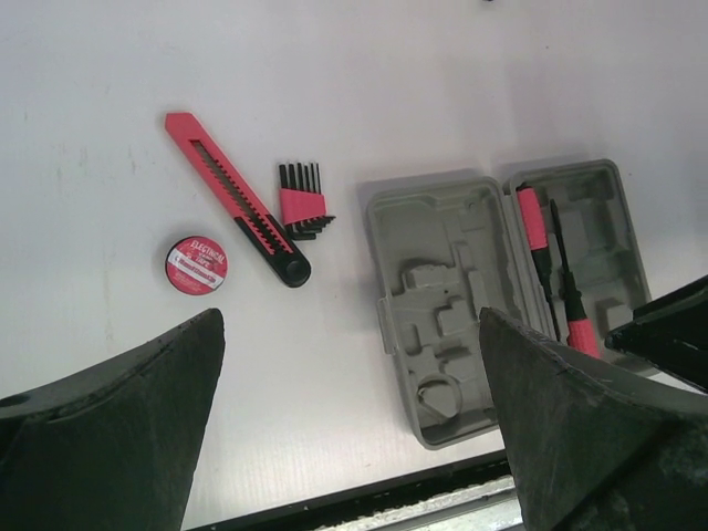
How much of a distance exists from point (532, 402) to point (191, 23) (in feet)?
1.205

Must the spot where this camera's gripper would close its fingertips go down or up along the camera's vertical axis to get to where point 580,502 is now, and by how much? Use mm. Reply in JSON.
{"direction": "down", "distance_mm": 28}

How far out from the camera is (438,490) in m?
0.345

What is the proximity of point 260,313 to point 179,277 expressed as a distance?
0.063 metres

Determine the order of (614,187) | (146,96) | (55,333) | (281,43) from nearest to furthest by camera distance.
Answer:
(55,333) < (146,96) < (281,43) < (614,187)

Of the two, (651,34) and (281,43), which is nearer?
(281,43)

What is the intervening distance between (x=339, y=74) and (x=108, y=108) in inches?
7.13

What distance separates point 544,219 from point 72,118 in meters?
0.385

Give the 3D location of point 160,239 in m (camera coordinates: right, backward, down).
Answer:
(-0.143, -0.313, -0.020)

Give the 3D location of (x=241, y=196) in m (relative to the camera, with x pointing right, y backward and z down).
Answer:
(-0.086, -0.321, -0.052)

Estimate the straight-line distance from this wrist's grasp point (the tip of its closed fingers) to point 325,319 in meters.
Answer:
0.191

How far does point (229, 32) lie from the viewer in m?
0.344

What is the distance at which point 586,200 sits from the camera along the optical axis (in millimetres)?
396

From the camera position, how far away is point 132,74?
32.1 cm

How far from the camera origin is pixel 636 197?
1.419ft

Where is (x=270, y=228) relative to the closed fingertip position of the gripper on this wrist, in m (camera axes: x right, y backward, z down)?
(-0.062, -0.171, -0.047)

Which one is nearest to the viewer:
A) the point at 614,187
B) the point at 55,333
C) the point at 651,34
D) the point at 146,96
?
the point at 55,333

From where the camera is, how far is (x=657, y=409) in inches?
2.51

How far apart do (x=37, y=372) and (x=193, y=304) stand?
107 millimetres

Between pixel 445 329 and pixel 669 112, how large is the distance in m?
0.361

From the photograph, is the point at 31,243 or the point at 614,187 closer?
the point at 31,243

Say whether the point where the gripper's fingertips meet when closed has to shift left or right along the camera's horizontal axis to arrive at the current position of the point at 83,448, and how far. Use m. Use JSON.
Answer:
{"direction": "left", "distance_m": 0.044}

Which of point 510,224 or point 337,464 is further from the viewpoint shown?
point 510,224

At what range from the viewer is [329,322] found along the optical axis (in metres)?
0.338

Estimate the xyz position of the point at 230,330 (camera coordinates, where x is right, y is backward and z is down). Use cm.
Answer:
(-9.4, -31.8, 4.7)

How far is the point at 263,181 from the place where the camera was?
1.106 feet

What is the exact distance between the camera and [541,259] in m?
0.369
